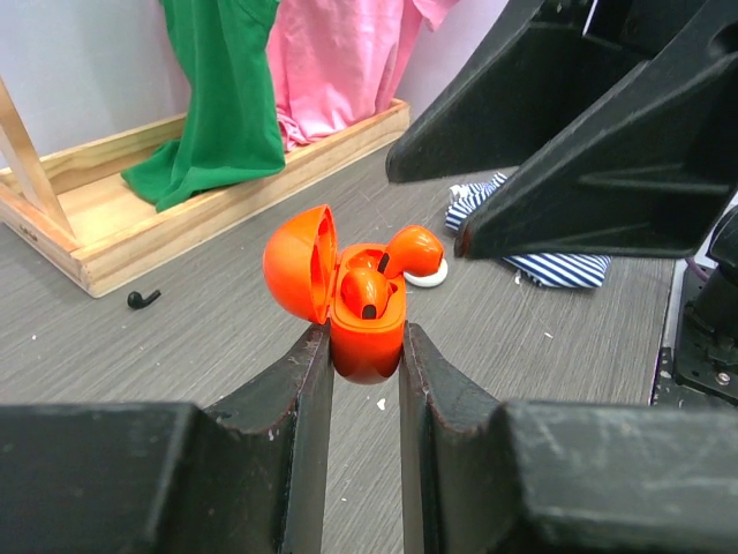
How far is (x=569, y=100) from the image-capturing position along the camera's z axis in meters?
0.176

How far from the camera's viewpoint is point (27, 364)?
15.05 inches

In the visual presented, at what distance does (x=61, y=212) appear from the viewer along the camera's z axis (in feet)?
1.571

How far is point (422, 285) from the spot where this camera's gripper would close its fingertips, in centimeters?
33.9

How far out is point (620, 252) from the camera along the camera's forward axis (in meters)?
0.141

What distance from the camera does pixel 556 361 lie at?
0.413 metres

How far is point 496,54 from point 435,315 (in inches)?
12.70

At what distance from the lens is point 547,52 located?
158 mm

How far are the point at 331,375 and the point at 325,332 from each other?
0.013 metres

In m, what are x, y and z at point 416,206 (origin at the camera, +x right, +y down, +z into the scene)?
(0.064, -0.098, 0.614)

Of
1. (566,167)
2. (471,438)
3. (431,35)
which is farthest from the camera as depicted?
(431,35)

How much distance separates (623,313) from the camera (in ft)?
1.534

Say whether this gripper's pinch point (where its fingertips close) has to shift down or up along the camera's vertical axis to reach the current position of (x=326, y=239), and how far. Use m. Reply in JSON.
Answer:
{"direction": "up", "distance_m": 0.028}

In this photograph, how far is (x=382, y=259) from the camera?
134 millimetres

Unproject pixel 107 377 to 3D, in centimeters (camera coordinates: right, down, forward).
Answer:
(-21.9, 8.3, 37.6)

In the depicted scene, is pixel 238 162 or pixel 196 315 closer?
pixel 196 315

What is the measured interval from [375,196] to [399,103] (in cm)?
23.5

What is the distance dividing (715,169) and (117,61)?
700mm

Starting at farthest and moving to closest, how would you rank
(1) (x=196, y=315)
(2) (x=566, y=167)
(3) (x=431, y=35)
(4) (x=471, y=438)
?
(3) (x=431, y=35)
(1) (x=196, y=315)
(2) (x=566, y=167)
(4) (x=471, y=438)

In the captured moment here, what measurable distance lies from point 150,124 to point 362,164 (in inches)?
12.37

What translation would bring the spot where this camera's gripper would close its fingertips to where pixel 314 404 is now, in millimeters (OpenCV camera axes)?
(-9, 9, -58)

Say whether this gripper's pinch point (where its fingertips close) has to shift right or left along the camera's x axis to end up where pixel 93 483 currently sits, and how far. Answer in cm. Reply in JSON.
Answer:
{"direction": "left", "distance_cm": 1.7}

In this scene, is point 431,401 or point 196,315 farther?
point 196,315

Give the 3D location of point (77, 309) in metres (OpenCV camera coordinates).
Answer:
(-0.282, 0.030, 0.434)

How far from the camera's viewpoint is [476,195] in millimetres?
566

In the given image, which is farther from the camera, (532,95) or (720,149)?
(532,95)

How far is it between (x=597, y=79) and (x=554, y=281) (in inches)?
13.74
